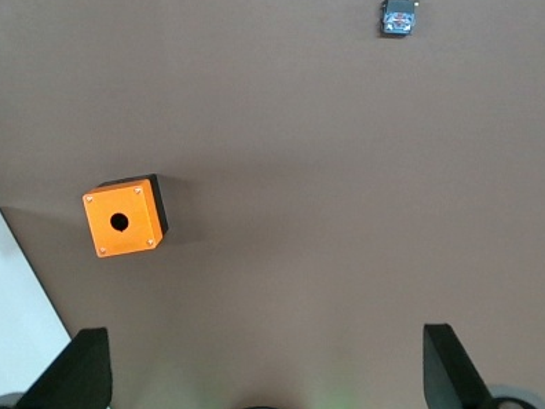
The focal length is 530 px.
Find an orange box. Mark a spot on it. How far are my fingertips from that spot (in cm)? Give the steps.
Where the fingertips would meet: at (266, 335), depth ≈ 16.4 cm
Orange box: at (123, 208), depth ≈ 61.6 cm
Ahead = object depth - fingertip depth = 61.6 - 16.4 = 45.2 cm
Right of the fingertips ≈ -19.6 cm
Down from the fingertips ≈ 1.8 cm
Straight-line distance = √(ahead² + right² + down²) = √(45.2² + (-19.6)² + 1.8²) = 49.3 cm
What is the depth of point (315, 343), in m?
0.709
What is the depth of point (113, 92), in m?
0.657
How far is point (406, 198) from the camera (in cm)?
67.6
